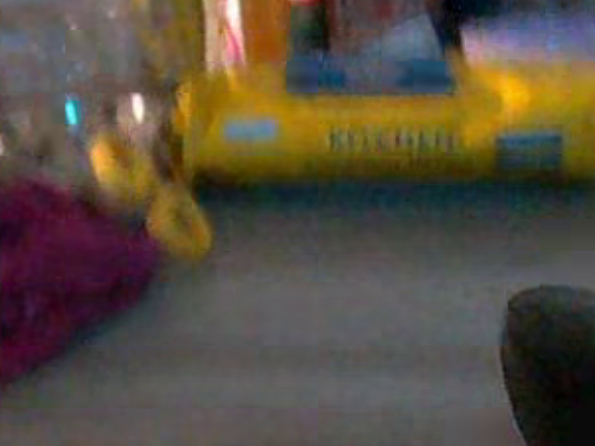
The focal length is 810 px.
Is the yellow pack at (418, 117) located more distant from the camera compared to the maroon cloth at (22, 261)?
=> yes
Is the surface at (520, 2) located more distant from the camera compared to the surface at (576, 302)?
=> yes
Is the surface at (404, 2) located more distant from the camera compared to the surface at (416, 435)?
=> yes
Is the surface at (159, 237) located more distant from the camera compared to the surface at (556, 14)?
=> no
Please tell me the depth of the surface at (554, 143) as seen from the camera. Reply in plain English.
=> Close to 16.0 inches.
